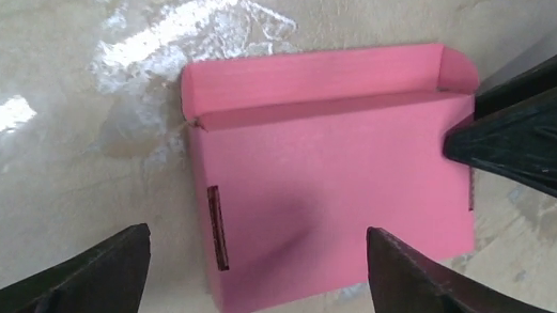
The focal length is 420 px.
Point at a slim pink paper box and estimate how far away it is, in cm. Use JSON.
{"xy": [316, 146], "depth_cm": 16.9}
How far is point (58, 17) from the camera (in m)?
0.155
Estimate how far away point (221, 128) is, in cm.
15.8
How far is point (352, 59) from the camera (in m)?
0.194
